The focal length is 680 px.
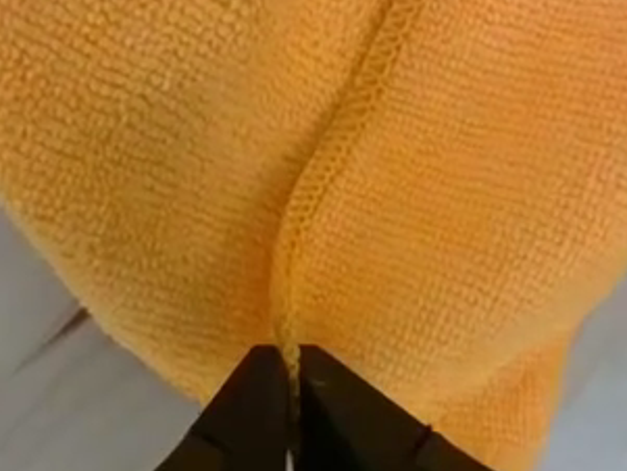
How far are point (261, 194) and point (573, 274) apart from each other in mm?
58

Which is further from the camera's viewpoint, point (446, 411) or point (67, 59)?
point (446, 411)

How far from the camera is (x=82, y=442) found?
0.386ft

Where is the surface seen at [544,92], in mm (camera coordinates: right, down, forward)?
(40, -25, 125)

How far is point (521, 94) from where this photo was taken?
125mm

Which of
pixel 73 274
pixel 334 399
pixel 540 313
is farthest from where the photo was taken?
pixel 540 313

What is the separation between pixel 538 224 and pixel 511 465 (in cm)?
5.0

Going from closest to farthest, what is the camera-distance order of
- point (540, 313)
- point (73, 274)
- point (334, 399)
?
point (334, 399) < point (73, 274) < point (540, 313)

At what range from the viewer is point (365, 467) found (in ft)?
0.221

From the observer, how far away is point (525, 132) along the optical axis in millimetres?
125

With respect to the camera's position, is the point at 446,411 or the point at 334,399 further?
the point at 446,411

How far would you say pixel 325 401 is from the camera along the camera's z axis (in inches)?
3.26

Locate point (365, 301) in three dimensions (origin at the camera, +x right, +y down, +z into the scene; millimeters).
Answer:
(9, 11, 118)

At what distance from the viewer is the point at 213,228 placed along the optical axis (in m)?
0.113

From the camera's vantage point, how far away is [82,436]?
118mm

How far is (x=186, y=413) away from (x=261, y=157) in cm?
5.0

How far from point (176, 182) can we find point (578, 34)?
2.95 inches

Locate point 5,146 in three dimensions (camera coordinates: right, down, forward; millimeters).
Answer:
(-47, -14, 98)

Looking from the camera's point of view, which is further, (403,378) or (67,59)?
(403,378)

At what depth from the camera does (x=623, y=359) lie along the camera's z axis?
0.156 m

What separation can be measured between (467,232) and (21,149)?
0.249 feet

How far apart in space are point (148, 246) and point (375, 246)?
0.128 ft

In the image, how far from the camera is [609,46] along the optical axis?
0.126m
